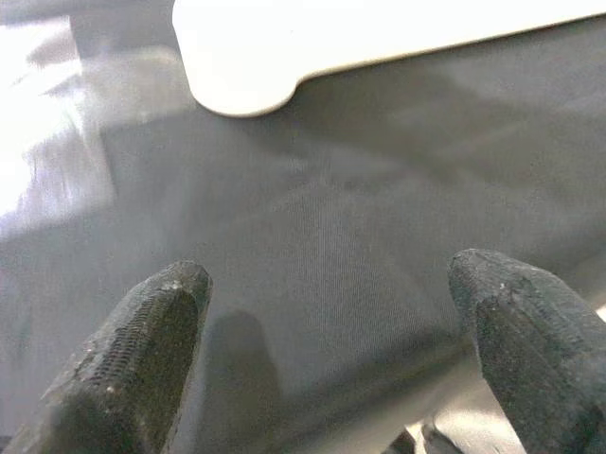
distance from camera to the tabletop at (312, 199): 16.2 centimetres.
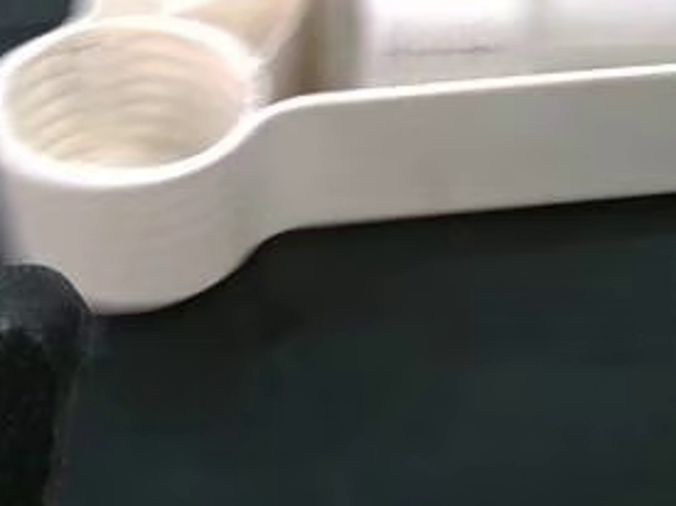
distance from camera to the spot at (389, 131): 20.4 centimetres.
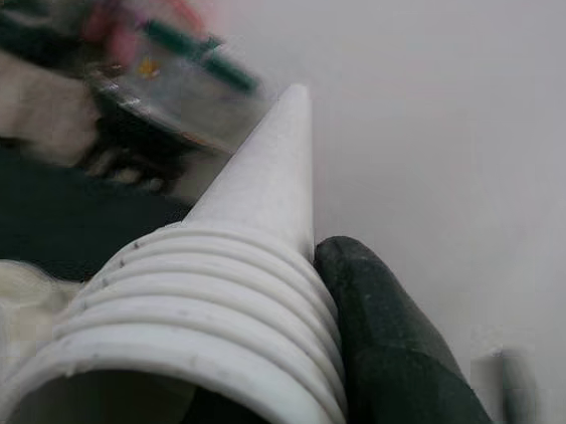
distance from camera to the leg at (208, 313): 7.2 centimetres.
